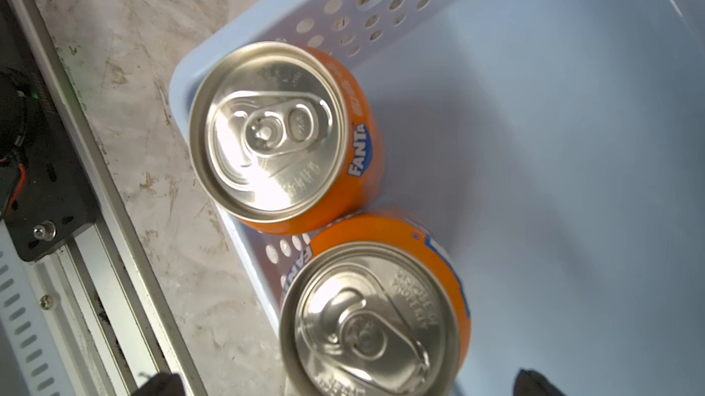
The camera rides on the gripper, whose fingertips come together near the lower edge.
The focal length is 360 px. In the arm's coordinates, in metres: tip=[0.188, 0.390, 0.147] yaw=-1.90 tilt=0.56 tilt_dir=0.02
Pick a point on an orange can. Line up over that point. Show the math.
Orange can: pixel (370, 334)
Spot straight below the gripper: (359, 370)
Offset right in the picture ~ 0.004 m
Offset up in the picture ~ 0.011 m
Picture right, in the arm's axes = (cos(yaw), sin(yaw)) = (cos(-1.90), sin(-1.90)) = (-0.323, -0.946)
Picture up, in the arm's axes = (-sin(yaw), cos(yaw)) = (0.946, -0.323)
Move = offset right * picture right + offset up * picture up = 0.004 * (-0.323, -0.946) + 0.011 * (0.946, -0.323) = (0.009, -0.007) m
Goal = tip + move = (0.188, 0.390) + (0.009, -0.007) = (0.197, 0.383) m
Distance to move = sqrt(0.009**2 + (-0.007)**2) = 0.011 m
Lined up to begin with (within 0.02 m)? 0.011 < 0.02, so yes
